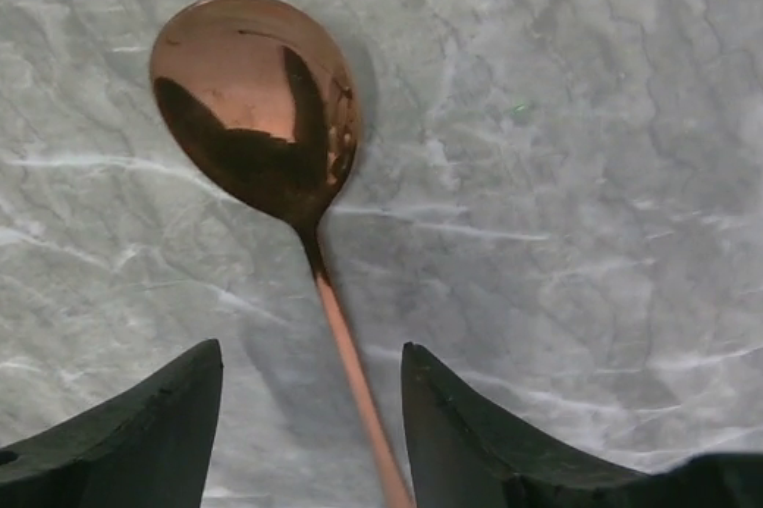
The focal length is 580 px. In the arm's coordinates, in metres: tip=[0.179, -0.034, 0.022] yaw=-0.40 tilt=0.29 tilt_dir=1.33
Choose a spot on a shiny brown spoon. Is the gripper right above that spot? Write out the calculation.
Shiny brown spoon: pixel (250, 77)
Spot straight below the gripper: (312, 320)
Error right in the image ≈ -0.009 m
Error up in the image ≈ 0.070 m
Image right, in the arm's axes = (cos(yaw), sin(yaw)) = (cos(-0.40), sin(-0.40)) = (0.921, -0.389)
Image up, in the arm's axes = (-sin(yaw), cos(yaw)) = (0.389, 0.921)
Move = error right × image right + error up × image up = -0.009 × (0.921, -0.389) + 0.070 × (0.389, 0.921) = (0.019, 0.068) m
Target = tip + move = (0.179, -0.034) + (0.019, 0.068) = (0.198, 0.034) m
Length of the move = √(0.019² + 0.068²) = 0.071 m
Lined up (within 0.02 m)? 0.071 ≥ 0.02, so no
